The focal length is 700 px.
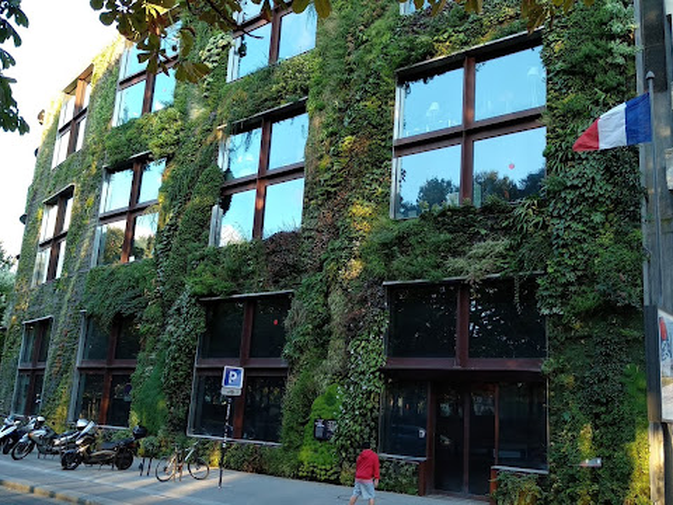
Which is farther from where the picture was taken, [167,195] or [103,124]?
[103,124]

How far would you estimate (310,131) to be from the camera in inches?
797

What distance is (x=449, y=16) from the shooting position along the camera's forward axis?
58.4 ft

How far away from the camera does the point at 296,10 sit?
664cm

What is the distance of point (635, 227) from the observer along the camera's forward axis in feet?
45.0

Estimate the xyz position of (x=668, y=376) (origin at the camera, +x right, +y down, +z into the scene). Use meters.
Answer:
(5.08, 1.90, 10.70)

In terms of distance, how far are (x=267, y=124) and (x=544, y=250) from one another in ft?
35.2

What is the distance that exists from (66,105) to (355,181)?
2261 cm

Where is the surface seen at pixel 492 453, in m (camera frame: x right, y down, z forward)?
(3.31, 4.26, 14.78)

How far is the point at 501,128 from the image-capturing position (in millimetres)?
16578

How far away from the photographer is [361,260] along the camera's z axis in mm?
17625

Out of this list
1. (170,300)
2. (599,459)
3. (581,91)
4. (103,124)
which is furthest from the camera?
(103,124)

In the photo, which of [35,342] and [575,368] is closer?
[575,368]

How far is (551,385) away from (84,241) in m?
20.6

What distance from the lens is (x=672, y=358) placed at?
34.9ft

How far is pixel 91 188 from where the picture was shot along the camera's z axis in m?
28.9

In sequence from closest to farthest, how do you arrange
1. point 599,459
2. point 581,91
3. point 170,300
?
point 599,459 → point 581,91 → point 170,300

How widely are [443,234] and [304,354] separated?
16.0 ft

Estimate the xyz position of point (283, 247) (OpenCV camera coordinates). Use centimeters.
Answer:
(-149, -14, 1973)

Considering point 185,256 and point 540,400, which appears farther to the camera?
point 185,256

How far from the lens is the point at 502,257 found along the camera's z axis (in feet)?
49.9

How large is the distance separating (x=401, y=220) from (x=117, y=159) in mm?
14562

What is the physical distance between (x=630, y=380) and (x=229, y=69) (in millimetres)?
16814
